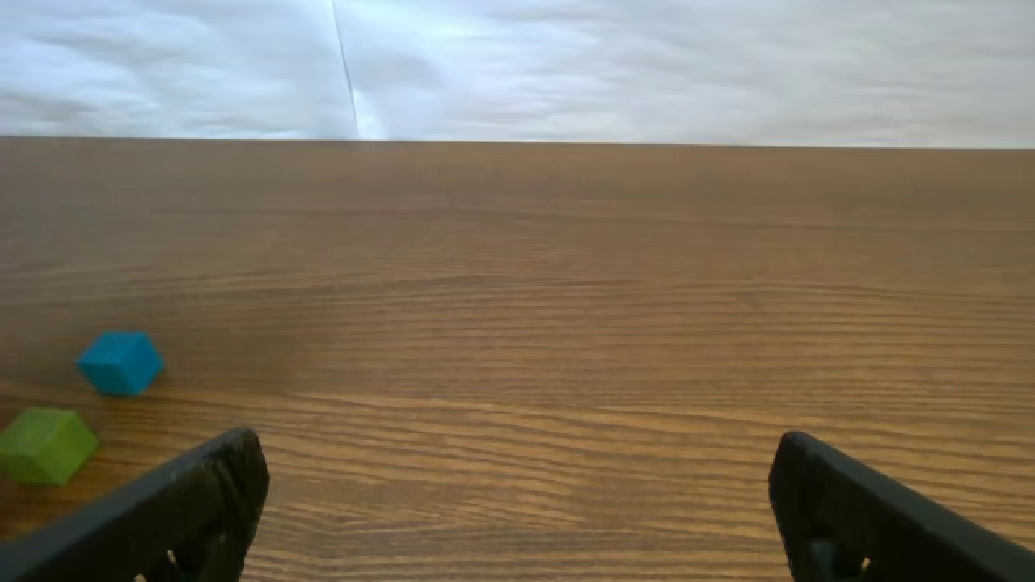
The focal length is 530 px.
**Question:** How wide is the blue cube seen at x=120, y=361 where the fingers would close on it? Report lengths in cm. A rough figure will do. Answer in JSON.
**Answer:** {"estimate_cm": 4}

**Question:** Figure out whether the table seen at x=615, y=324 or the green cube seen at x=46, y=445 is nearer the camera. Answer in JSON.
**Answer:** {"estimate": "green cube"}

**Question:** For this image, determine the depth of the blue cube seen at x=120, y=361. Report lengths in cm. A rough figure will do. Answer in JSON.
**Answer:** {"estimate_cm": 30}

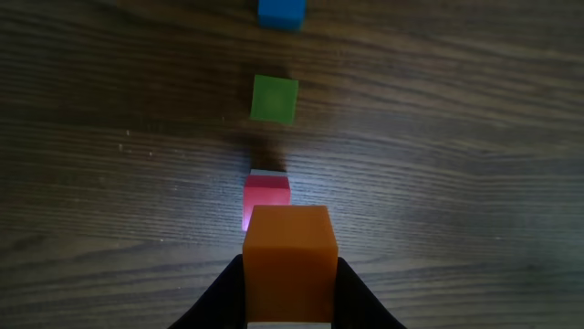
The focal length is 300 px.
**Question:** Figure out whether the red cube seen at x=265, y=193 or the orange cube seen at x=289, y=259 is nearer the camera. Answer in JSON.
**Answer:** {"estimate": "orange cube"}

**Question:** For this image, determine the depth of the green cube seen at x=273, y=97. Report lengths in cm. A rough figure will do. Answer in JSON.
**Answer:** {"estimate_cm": 17}

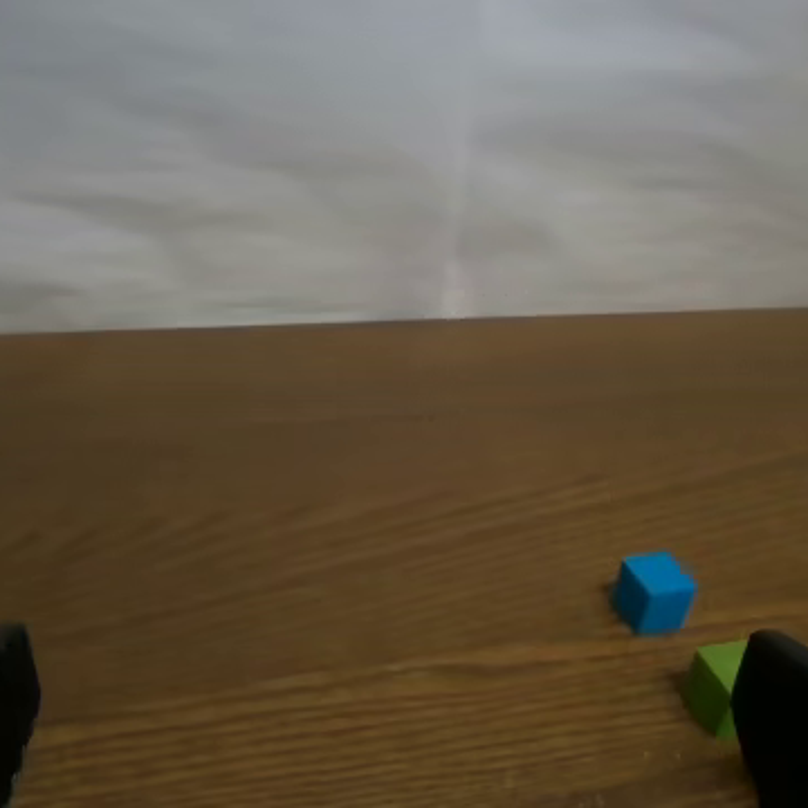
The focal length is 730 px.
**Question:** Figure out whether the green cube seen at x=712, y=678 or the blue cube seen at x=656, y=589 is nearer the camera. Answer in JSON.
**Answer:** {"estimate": "green cube"}

